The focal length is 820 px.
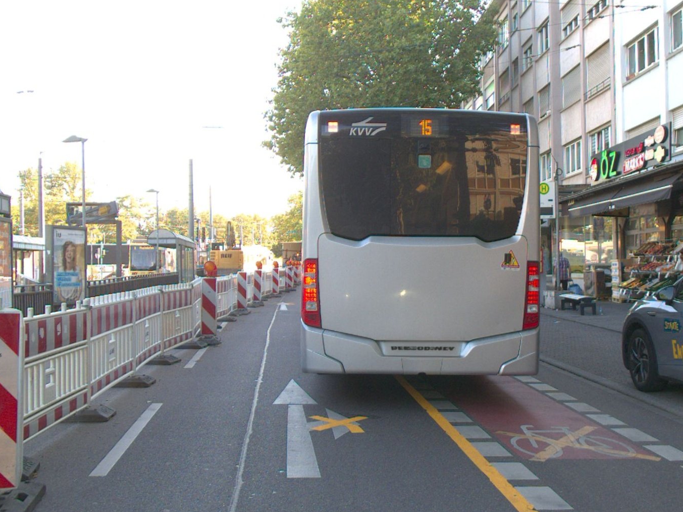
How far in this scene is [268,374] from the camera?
11.2m

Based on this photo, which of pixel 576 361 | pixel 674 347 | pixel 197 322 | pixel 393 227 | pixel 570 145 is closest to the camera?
pixel 393 227

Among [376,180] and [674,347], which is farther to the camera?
[674,347]

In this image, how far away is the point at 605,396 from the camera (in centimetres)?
938

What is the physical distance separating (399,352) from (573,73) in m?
28.4

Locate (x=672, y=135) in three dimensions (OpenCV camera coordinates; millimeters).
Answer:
(9921, -3432, 24213)

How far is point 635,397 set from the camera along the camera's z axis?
9332 millimetres

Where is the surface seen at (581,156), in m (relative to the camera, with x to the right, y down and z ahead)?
(9.69, -3.84, 32.59)

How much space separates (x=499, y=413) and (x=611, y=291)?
2014 cm

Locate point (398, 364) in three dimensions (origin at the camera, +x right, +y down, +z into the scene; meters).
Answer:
(0.57, 1.04, 8.17)

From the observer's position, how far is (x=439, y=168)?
8225 mm

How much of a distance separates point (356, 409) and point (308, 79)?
37751 mm

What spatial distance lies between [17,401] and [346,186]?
4122 mm

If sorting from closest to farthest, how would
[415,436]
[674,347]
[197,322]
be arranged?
[415,436] < [674,347] < [197,322]

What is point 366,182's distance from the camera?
8231 mm

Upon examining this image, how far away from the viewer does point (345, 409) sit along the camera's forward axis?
843 cm

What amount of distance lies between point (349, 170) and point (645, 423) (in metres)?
3.72

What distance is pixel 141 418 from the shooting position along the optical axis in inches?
312

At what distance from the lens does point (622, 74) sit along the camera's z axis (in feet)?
91.3

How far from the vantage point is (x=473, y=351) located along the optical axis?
8.19 meters

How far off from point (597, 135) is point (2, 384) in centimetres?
2912

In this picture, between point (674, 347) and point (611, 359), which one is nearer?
point (674, 347)

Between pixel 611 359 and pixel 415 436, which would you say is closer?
pixel 415 436
